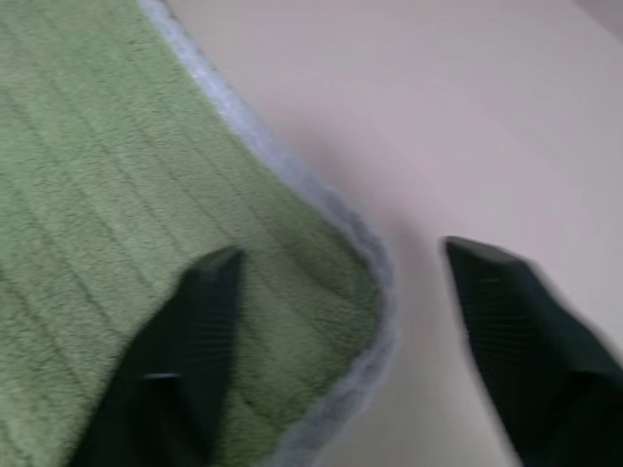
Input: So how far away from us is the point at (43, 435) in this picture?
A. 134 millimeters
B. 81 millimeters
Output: B. 81 millimeters
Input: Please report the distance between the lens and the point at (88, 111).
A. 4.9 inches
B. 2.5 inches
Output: A. 4.9 inches
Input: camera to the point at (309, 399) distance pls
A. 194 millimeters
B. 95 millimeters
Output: B. 95 millimeters
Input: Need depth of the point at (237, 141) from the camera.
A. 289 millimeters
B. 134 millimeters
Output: B. 134 millimeters
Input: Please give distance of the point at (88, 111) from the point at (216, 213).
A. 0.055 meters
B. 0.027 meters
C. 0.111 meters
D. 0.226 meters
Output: A. 0.055 meters
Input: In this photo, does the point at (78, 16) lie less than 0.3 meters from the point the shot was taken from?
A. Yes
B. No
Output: A. Yes
